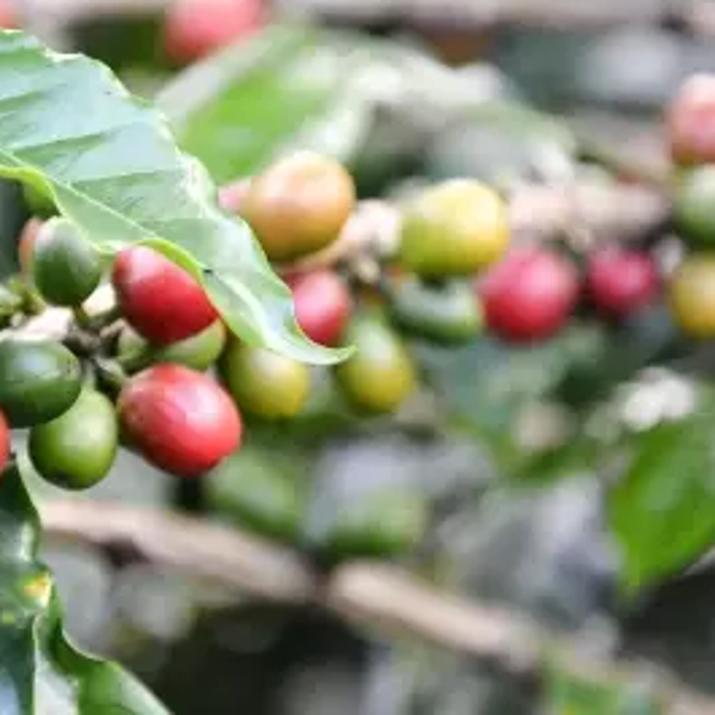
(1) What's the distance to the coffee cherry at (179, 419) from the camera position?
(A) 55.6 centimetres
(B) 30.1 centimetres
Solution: B
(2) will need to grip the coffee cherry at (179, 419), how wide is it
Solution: 1.2 centimetres.
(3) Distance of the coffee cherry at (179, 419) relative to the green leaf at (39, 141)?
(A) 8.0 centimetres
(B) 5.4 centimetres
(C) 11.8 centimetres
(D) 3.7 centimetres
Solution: D
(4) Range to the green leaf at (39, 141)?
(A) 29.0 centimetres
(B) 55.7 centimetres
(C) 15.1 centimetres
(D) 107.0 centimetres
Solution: A
